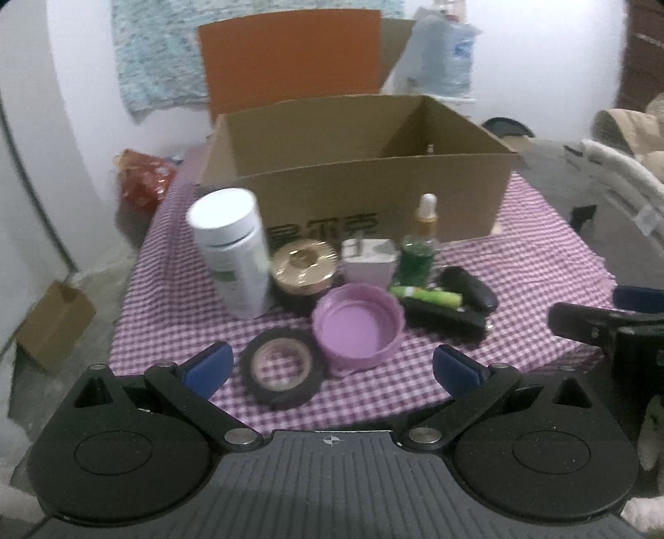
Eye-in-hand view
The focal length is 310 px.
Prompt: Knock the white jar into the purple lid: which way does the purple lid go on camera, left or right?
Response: right

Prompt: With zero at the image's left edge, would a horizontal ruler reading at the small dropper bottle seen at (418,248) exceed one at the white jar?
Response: yes

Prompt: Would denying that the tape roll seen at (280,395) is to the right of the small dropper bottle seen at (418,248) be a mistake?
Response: no

